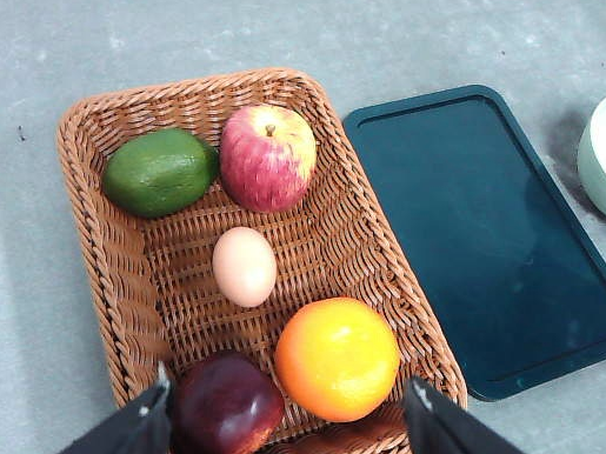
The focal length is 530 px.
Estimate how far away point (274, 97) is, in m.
0.422
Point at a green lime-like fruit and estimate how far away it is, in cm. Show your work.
Position in the image: (162, 169)
Opposite edges: (108, 198), (211, 147)
Apparent size = sqrt((211 - 108)**2 + (198 - 147)**2) = 115 px
Physical size ~ 8.2 cm
Depth = focal length * physical size / apparent size = 530 * 8.2 / 115 = 37.8 cm
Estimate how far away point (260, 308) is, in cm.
38.8
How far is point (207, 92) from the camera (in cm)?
40.3
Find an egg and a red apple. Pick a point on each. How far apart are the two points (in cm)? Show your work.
Egg: at (244, 261), depth ~ 35.9 cm
Red apple: at (267, 140), depth ~ 36.4 cm
Gap in the image plane ~ 8.4 cm
Depth gap = 36.4 - 35.9 = 0.5 cm
Total distance = sqrt(gap in the image plane**2 + depth gap**2) = sqrt(8.4**2 + 0.5**2) = 8.4 cm
